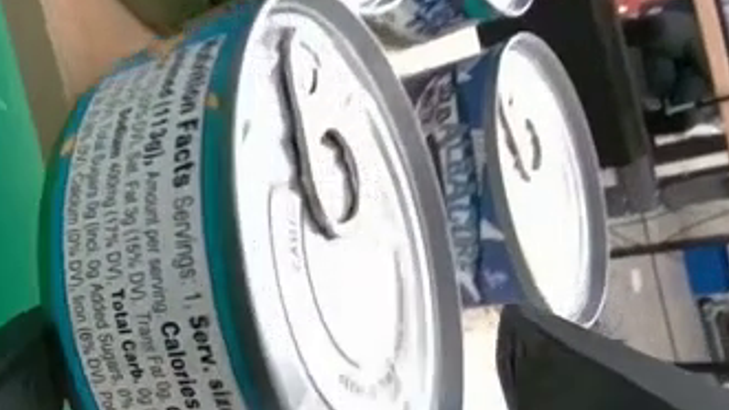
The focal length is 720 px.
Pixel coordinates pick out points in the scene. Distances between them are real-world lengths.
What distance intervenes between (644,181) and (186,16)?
2547mm

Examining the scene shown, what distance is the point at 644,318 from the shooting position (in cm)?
370.0

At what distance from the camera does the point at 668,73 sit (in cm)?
279.1

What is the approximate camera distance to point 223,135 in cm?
8.7

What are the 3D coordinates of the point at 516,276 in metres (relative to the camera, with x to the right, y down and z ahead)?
(0.037, 0.018, 0.189)

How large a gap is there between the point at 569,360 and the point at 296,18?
0.209 feet

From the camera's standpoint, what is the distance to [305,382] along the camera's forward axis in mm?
98

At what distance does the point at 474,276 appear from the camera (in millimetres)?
193

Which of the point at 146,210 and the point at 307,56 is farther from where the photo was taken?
the point at 307,56

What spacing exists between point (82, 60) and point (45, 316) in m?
0.05

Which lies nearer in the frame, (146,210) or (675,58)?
(146,210)

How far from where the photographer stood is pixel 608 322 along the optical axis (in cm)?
324.6

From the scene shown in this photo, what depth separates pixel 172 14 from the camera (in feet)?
0.43

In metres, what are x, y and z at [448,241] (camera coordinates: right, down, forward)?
(0.015, 0.007, 0.142)

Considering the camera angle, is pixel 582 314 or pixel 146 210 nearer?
pixel 146 210

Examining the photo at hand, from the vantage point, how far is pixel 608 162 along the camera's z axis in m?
2.35
